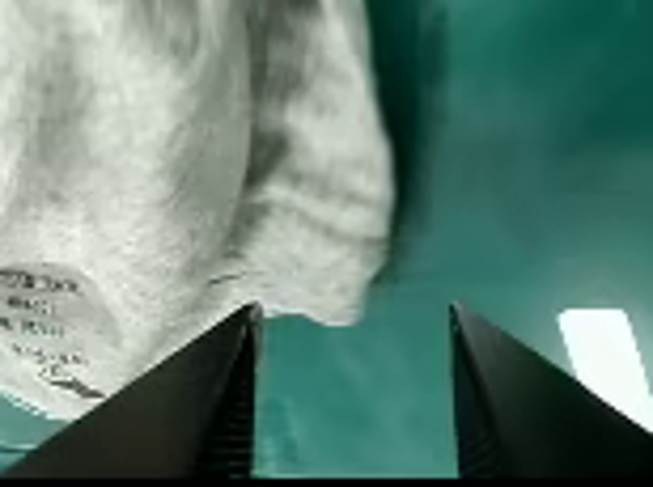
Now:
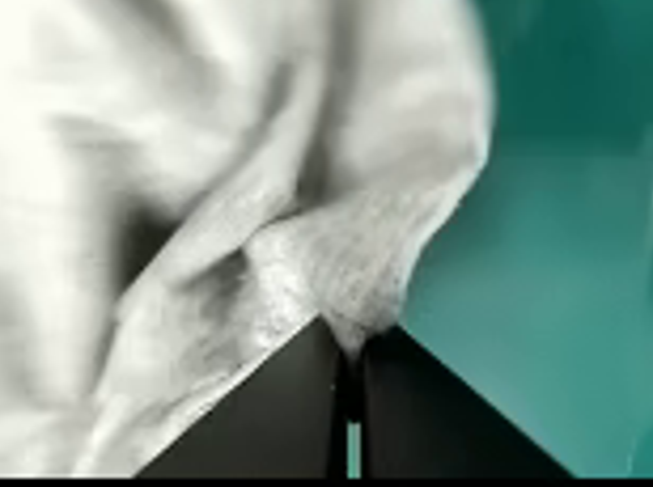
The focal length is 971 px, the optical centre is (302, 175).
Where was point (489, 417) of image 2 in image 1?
on the gripper
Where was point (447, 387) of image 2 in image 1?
on the gripper
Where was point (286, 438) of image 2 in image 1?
on the gripper
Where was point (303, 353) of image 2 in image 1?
on the gripper
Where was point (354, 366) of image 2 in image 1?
on the gripper
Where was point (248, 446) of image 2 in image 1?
on the gripper
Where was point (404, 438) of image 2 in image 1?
on the gripper
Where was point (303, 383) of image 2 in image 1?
on the gripper
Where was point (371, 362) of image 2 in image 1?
on the gripper
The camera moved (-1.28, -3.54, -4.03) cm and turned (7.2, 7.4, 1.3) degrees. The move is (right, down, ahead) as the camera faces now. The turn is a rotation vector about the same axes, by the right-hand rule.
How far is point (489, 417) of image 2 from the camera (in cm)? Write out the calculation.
Match in image 1: it moves with the camera, so can't triangulate
Estimated depth ≈ 11.9 cm
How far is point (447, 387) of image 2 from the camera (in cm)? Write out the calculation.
Match in image 1: it moves with the camera, so can't triangulate
Estimated depth ≈ 12.9 cm
